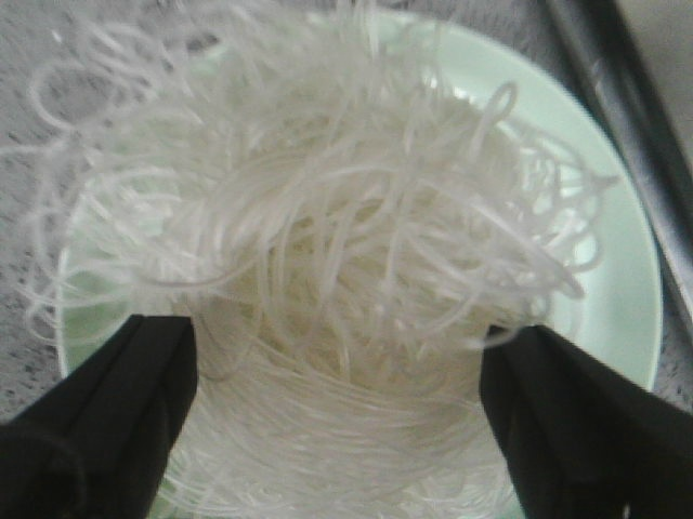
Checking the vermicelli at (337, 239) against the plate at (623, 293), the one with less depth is the vermicelli.
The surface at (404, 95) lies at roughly 16 cm from the camera.
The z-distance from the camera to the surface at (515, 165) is 16 cm.
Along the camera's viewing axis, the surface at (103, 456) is 7 cm out.
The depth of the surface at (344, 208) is 13 cm.
